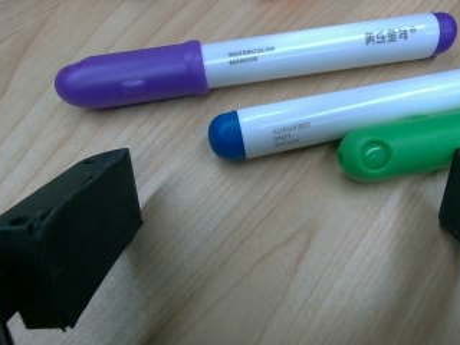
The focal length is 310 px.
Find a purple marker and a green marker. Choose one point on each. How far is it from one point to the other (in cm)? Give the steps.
Purple marker: pixel (141, 75), depth ≈ 9.8 cm
Green marker: pixel (404, 147), depth ≈ 8.8 cm
Difference in the image plane ≈ 8.2 cm
Depth difference = 9.8 - 8.8 = 1.0 cm
Total distance = √(difference in the image plane² + depth difference²) = √(8.2² + 1.0²) = 8.3 cm
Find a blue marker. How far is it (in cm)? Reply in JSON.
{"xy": [275, 127], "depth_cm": 9.2}
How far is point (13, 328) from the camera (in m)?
0.077
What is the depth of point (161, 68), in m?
0.098
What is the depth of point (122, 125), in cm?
10.7
